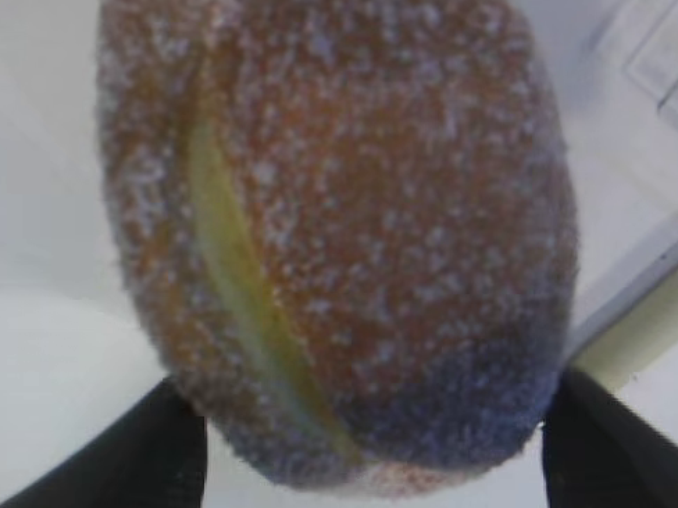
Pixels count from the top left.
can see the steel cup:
No.
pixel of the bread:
x=335, y=190
